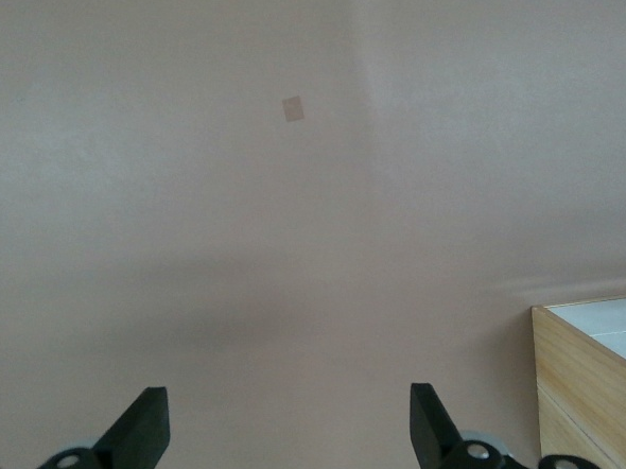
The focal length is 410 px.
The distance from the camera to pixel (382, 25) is 51.8 cm.
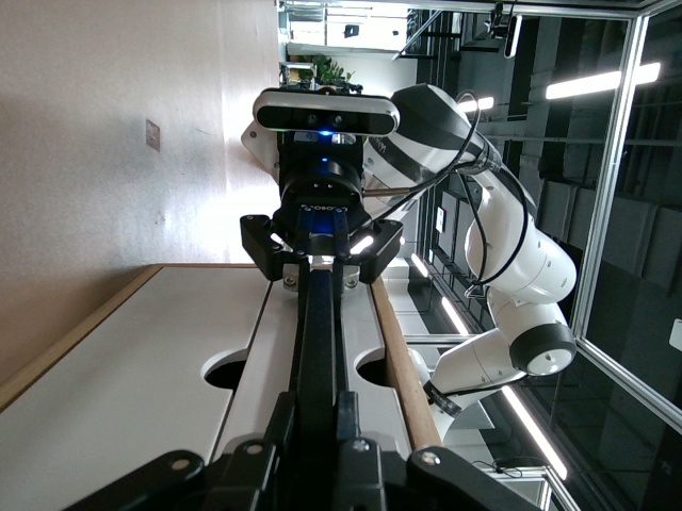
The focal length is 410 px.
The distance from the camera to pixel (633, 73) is 136.8 cm.
